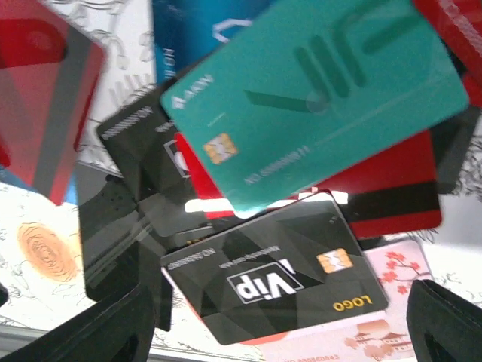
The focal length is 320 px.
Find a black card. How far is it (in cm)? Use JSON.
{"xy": [266, 277], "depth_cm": 13.4}
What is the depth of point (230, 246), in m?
0.13
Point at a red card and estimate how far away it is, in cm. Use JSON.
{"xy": [388, 184], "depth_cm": 10.7}
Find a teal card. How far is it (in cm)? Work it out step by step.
Pixel: (333, 79)
Edges: (191, 145), (429, 26)
Apparent span = √((429 - 191)² + (145 - 26)²) = 266 px
Physical span ≈ 8.5 cm
Distance = focal length × physical span / apparent span = 320 × 8.5 / 266 = 10.2 cm
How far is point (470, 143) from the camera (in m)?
0.10
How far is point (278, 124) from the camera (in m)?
0.11
